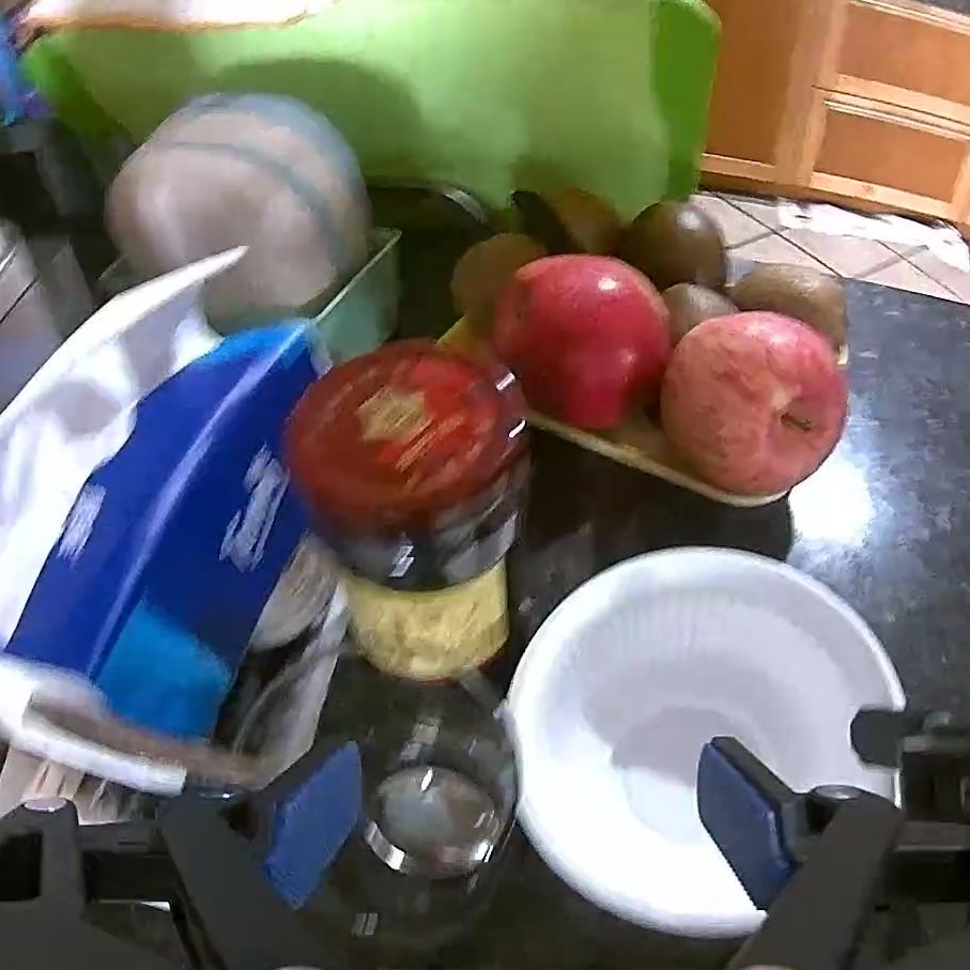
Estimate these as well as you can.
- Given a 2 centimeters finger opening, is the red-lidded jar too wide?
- Yes
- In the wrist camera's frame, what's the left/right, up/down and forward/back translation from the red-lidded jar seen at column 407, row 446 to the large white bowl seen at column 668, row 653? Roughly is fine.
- Right: 8 centimeters, down: 6 centimeters, forward: 7 centimeters
